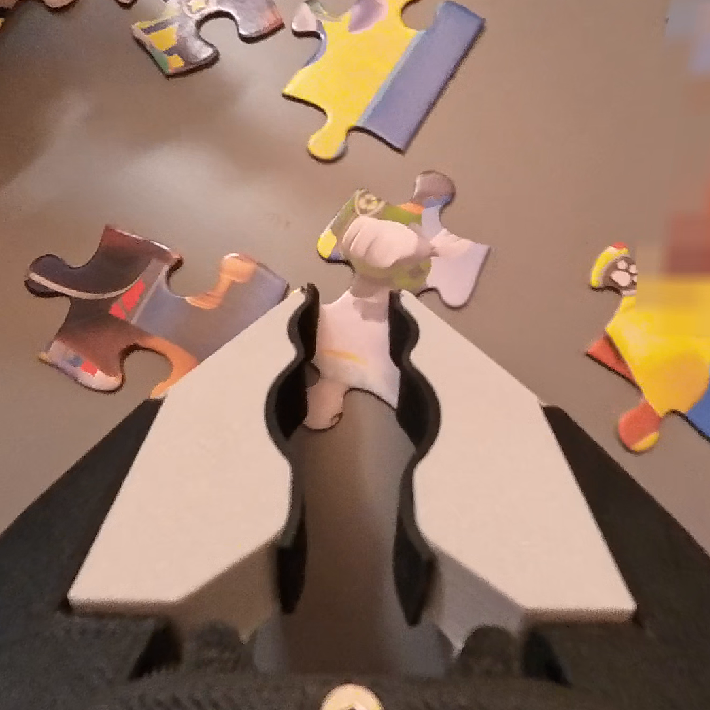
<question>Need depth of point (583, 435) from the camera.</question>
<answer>8.8 cm.</answer>
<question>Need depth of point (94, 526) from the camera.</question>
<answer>7.3 cm.</answer>
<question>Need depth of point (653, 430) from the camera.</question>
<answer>14.9 cm.</answer>
